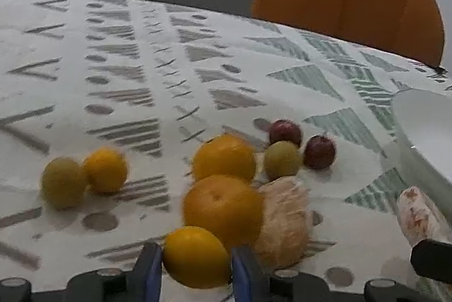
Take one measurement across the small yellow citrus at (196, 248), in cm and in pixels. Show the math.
True span ≈ 2.2 cm
Endpoints: (195, 226), (198, 288)
Span in the image = sqrt((198 - 195)^2 + (288 - 226)^2) = 62 px
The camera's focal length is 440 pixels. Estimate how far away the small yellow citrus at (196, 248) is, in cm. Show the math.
Distance = focal length * true span / span in the image = 440 * 2.2 / 62 = 15.6 cm
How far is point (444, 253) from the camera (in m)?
0.176
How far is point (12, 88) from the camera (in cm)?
29.7
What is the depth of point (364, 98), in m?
0.430
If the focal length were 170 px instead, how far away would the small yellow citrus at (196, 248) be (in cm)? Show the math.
Distance = focal length * true span / span in the image = 170 * 2.2 / 62 = 6.0 cm
